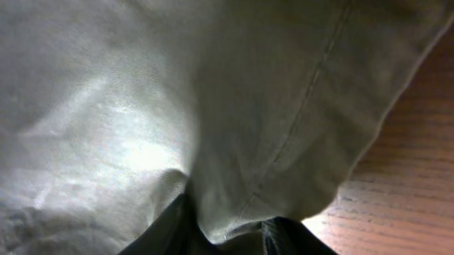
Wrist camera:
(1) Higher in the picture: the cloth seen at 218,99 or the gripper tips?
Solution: the cloth seen at 218,99
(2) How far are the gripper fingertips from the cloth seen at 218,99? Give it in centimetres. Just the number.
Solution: 4.6
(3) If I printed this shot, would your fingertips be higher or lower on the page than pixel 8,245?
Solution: higher
